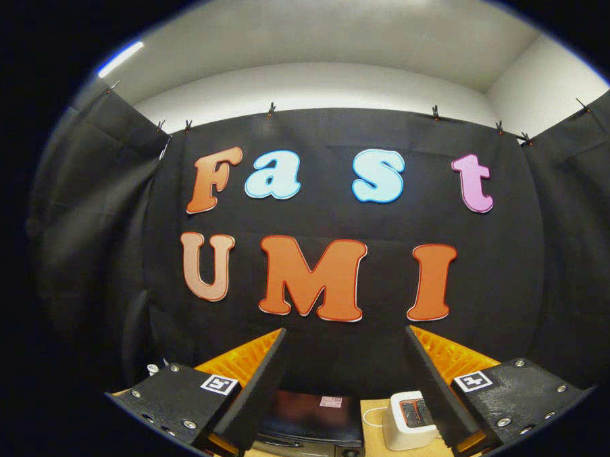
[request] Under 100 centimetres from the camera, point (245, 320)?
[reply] yes
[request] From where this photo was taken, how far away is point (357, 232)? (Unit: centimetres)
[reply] 67.9 centimetres
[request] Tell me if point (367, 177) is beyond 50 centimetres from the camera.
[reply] yes
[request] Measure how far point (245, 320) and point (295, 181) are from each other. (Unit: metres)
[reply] 0.589 metres
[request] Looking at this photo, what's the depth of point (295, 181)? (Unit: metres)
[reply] 0.759 metres
